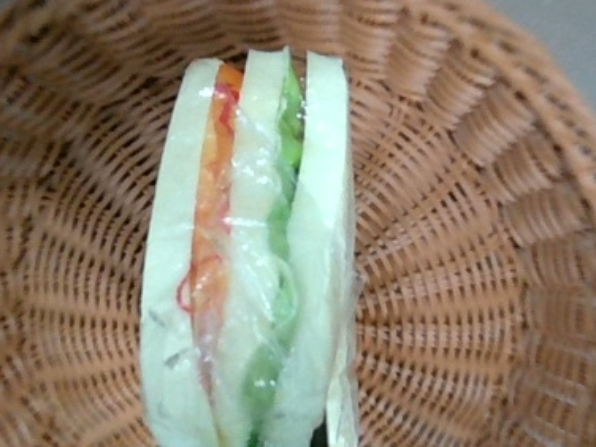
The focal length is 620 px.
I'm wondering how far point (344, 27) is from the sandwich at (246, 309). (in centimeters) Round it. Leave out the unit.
13
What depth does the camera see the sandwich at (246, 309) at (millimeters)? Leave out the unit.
127
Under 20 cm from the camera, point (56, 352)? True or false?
False.
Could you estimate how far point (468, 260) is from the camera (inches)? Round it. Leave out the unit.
10
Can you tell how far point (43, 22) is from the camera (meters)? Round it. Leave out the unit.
0.21
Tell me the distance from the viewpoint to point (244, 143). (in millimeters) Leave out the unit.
137
